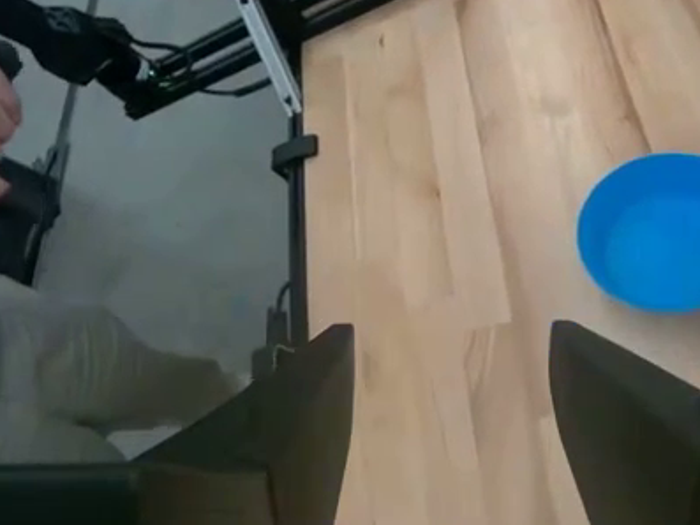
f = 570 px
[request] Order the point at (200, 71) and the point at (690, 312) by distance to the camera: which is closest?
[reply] point at (690, 312)
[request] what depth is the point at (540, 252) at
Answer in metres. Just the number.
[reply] 0.467
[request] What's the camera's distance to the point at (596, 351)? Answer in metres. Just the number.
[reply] 0.087
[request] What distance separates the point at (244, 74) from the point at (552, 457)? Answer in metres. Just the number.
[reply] 0.620
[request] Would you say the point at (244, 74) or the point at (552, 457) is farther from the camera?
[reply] point at (244, 74)
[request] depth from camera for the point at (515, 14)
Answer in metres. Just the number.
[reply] 0.564
